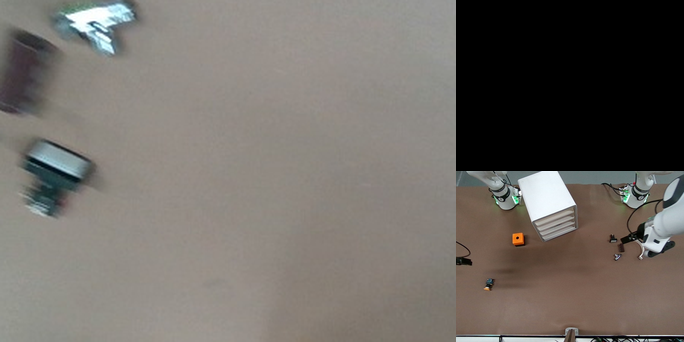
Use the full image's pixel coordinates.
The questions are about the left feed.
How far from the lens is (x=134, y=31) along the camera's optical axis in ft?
1.577

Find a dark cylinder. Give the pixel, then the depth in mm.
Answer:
(25, 72), 479 mm

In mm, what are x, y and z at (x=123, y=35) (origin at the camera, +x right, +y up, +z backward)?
(-82, 107, -483)

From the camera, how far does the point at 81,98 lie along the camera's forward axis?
1.663ft

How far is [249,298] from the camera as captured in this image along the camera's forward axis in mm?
577

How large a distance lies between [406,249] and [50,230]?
13.07 inches

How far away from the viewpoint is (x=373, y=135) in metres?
0.500

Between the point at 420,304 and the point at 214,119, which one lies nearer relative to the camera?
the point at 214,119

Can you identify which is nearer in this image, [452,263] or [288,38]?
[288,38]

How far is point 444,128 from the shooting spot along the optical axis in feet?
1.614

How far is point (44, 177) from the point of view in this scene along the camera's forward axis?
50.5 centimetres

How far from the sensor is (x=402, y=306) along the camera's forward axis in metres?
0.569

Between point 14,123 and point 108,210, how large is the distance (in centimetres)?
10.8

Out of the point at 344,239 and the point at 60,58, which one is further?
the point at 344,239

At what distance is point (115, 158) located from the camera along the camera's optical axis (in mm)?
527

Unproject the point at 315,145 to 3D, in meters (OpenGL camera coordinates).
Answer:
(0.076, 0.022, -0.507)

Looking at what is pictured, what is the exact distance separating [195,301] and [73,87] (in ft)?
0.764

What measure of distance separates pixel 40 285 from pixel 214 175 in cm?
20.9
